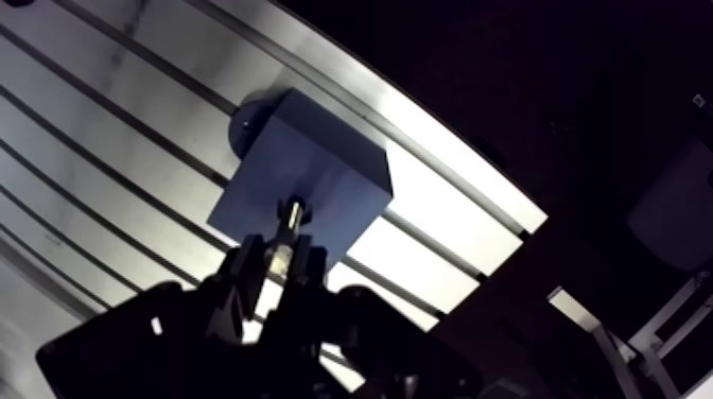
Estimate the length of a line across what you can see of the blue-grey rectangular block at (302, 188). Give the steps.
True size ≈ 7.3 cm
Opposite edges: (247, 153), (365, 229)
Apparent size = √((365 − 247)² + (229 − 153)²) = 140 px
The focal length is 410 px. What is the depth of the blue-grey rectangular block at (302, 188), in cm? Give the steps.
Distance = focal length × true size / apparent size = 410 × 7.3 / 140 = 21.4 cm
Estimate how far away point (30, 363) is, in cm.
40.2
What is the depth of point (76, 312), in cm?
34.5
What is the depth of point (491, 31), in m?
1.041
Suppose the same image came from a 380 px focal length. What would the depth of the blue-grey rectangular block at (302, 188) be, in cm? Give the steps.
Distance = focal length × true size / apparent size = 380 × 7.3 / 140 = 19.8 cm
